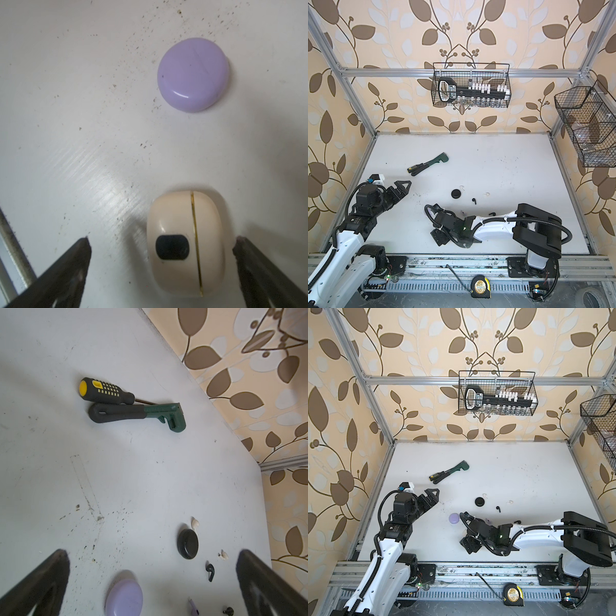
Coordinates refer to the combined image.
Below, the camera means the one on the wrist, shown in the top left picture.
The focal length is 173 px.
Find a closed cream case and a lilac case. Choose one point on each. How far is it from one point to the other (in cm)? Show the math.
Closed cream case: at (187, 214), depth ≈ 9.9 cm
Lilac case: at (193, 75), depth ≈ 11.3 cm
Difference in the image plane ≈ 8.0 cm
Depth difference = 11.3 − 9.9 = 1.4 cm
Straight-line distance = √(difference in the image plane² + depth difference²) = √(8.0² + 1.4²) = 8.1 cm
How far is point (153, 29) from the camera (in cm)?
14.9
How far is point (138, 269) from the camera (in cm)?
11.8
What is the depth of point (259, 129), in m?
0.120
